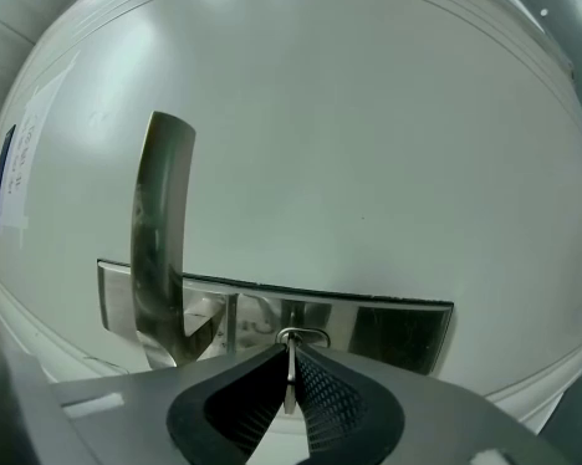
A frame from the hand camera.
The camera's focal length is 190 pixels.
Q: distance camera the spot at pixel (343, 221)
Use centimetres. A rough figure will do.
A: 13 centimetres.
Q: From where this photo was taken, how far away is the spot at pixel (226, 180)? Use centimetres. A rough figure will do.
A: 14 centimetres.
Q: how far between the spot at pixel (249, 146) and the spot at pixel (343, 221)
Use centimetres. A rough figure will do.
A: 9 centimetres.
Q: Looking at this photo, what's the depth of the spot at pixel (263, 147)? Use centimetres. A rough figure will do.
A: 14 centimetres.
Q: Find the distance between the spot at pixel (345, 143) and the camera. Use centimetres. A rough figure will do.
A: 14 centimetres.
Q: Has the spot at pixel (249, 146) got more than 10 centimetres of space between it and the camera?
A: Yes.
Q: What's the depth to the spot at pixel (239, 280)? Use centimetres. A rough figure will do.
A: 13 centimetres.
